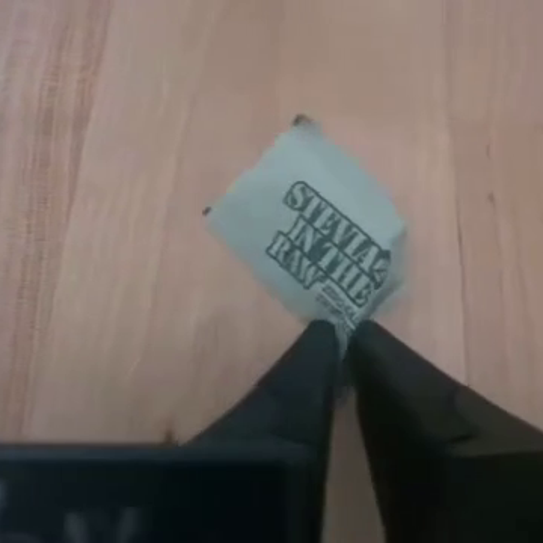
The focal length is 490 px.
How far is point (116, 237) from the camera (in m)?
0.102
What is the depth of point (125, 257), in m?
0.101
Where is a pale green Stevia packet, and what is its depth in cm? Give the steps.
Location: (303, 217)
Endpoints: (253, 168), (387, 298)
Size in pixels = sqrt((387 - 253)^2 + (298 - 168)^2) = 187 px
Physical size: about 3.9 cm
Distance from the camera = focal length * physical size / size in pixels = 490 * 3.9 / 187 = 10.2 cm
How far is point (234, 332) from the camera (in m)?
0.098
